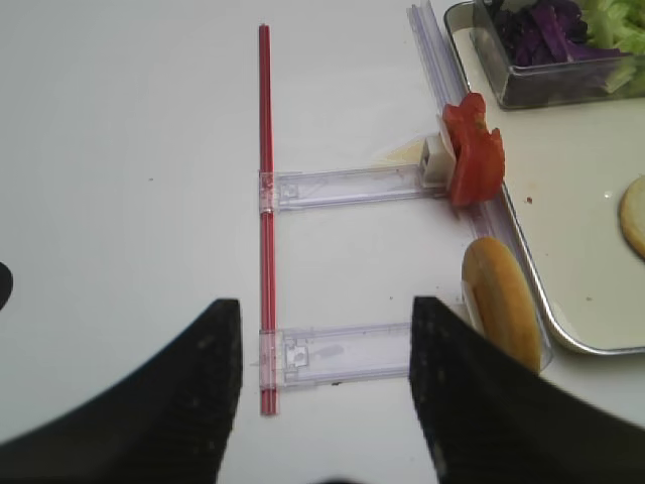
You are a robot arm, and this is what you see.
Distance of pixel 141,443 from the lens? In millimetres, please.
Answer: Its depth is about 61 mm.
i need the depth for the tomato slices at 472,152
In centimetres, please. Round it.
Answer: Maybe 35 cm.
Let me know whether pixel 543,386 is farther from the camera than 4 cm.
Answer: Yes.
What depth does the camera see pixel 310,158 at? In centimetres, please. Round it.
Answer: Close to 43 cm.
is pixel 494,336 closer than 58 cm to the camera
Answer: Yes.
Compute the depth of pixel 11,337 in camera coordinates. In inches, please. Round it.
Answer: It's about 14 in away.
